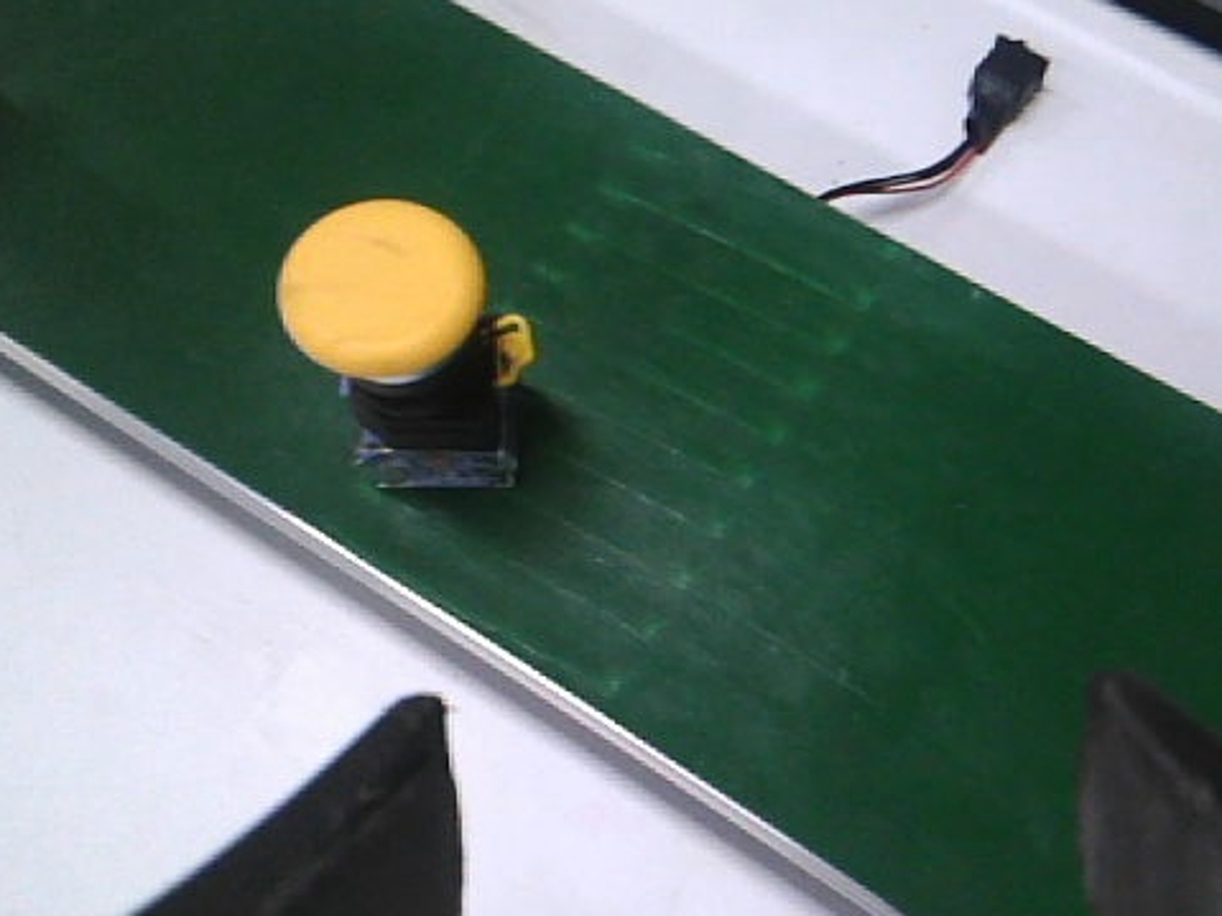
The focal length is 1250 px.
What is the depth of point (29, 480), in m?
0.371
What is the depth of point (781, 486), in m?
0.305
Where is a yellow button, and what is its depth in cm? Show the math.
Location: (386, 274)
Edges: (279, 289), (485, 289)
Span in the image = 485 − 279 = 206 px
Physical span ≈ 3.6 cm
Distance = focal length × physical span / span in the image = 1250 × 3.6 / 206 = 21.8 cm
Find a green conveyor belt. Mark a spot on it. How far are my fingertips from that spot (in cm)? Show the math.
Where the fingertips would meet: at (791, 782), depth ≈ 11.7 cm
Green conveyor belt: at (838, 524), depth ≈ 30.2 cm
Forward = object depth − fingertip depth = 30.2 − 11.7 = 18.5 cm
Right of the fingertips ≈ 1.6 cm
Down from the fingertips ≈ -1.1 cm
Straight-line distance = √(forward² + right² + down²) = √(18.5² + 1.6² + (-1.1)²) = 18.6 cm
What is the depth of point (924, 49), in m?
0.446
